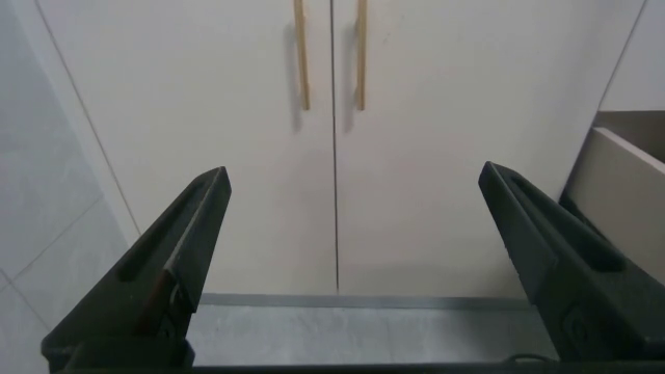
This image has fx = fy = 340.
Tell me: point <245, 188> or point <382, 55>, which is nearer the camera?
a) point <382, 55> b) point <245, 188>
a) point <382, 55>
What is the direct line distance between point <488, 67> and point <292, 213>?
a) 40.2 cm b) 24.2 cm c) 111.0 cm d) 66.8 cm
a) 40.2 cm
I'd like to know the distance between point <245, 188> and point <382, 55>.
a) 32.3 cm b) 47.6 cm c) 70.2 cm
a) 32.3 cm
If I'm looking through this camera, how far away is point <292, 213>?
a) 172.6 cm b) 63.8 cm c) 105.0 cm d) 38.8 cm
b) 63.8 cm
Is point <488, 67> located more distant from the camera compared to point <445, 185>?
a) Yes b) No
b) No
